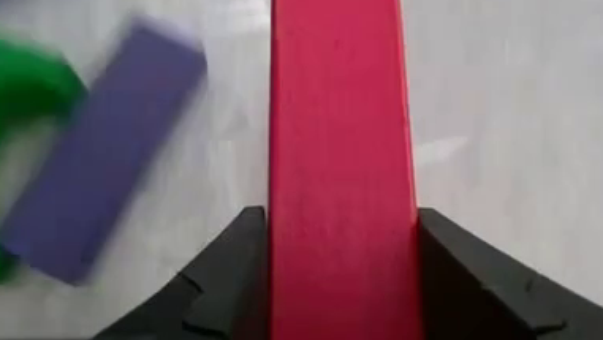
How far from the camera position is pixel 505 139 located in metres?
0.171

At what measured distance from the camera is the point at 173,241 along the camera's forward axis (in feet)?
0.507

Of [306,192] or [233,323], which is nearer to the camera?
[233,323]

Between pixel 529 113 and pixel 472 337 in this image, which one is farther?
pixel 529 113

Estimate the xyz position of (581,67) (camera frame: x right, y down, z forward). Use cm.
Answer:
(9.6, -3.5, 18.0)

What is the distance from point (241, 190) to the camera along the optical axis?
16.0 cm

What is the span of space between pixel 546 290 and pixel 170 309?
50 millimetres

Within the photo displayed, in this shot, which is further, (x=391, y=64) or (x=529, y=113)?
(x=529, y=113)

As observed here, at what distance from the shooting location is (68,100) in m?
0.145

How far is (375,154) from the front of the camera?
98 mm

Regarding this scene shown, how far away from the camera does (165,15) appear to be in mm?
175

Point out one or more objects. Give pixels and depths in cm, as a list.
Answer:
- red rectangular block (345,187): 9.6 cm

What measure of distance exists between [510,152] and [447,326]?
0.102m

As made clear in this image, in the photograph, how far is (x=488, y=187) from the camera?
0.166m

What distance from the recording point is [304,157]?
0.098 m

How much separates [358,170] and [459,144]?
8.3cm

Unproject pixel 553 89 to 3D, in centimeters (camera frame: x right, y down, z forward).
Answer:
(8.5, -2.7, 17.7)

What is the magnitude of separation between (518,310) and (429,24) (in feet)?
0.443
